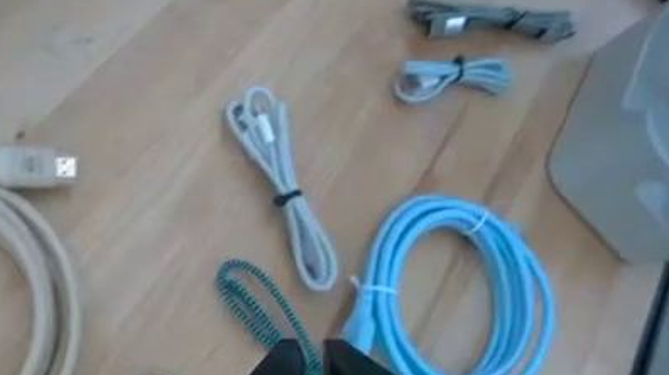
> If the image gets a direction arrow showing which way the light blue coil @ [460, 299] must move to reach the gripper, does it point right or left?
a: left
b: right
a: left
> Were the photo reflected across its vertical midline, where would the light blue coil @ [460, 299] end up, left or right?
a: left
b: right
a: left
